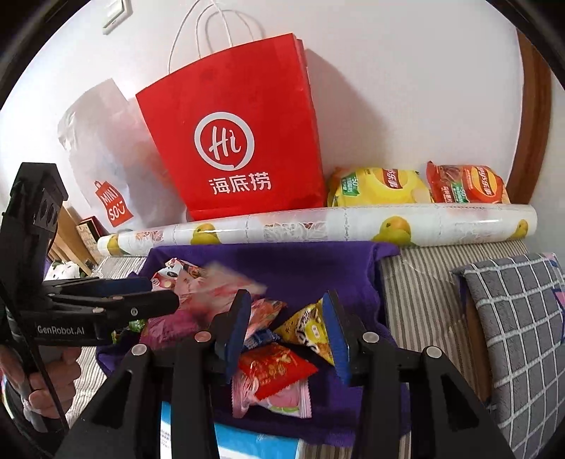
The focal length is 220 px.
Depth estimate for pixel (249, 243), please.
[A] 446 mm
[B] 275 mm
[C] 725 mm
B
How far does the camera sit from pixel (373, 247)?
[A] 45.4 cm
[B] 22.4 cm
B
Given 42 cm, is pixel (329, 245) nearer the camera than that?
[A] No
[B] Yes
B
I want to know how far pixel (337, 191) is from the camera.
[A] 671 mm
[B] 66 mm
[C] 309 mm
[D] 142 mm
C
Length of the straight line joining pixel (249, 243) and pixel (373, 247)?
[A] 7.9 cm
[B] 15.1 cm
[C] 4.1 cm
B
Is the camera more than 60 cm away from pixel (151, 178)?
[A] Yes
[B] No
B
